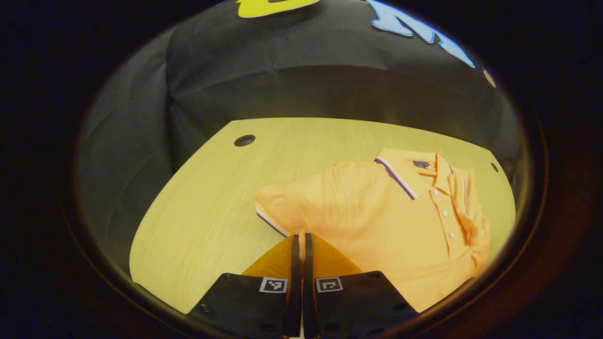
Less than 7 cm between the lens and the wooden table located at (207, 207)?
No
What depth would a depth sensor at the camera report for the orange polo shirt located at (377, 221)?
11.2 cm
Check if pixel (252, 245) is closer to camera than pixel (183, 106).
Yes
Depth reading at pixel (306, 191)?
13.5 cm
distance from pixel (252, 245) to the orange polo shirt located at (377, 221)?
11.0 cm
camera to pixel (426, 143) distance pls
20.2 cm
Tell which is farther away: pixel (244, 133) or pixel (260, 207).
Pixel (244, 133)
